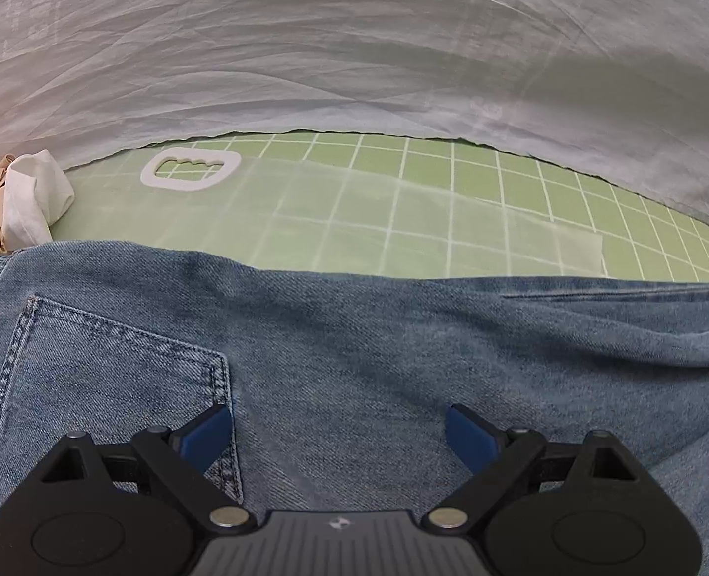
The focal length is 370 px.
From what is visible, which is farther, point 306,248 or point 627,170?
point 627,170

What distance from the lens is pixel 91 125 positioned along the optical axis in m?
0.30

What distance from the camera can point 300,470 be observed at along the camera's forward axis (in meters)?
0.14

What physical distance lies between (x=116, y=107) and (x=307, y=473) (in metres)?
0.39

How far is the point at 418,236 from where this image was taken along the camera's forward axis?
0.744ft

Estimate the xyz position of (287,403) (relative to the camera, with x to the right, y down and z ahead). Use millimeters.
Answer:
(-30, 52, 159)

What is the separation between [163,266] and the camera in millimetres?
163

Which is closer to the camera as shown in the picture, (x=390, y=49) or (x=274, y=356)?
(x=274, y=356)

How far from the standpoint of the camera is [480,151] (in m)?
0.29

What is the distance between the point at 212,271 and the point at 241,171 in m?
0.13

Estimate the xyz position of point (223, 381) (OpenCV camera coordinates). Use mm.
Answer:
(-61, 43, 160)

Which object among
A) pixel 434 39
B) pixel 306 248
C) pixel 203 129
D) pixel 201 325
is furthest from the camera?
pixel 203 129

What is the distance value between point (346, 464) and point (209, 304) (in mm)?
99

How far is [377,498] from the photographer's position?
13.3 centimetres

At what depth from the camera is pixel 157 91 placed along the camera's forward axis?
0.29m

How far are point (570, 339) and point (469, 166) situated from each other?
164mm

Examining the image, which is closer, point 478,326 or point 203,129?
point 478,326

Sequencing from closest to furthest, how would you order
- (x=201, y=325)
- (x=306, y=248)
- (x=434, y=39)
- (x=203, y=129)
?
(x=201, y=325), (x=306, y=248), (x=434, y=39), (x=203, y=129)

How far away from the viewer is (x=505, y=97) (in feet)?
0.91

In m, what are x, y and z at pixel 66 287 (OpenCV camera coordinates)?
(-0.148, -0.004, 0.149)

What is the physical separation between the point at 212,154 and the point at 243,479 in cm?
26.0

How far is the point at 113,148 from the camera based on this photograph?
315mm

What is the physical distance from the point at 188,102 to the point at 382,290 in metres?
0.28
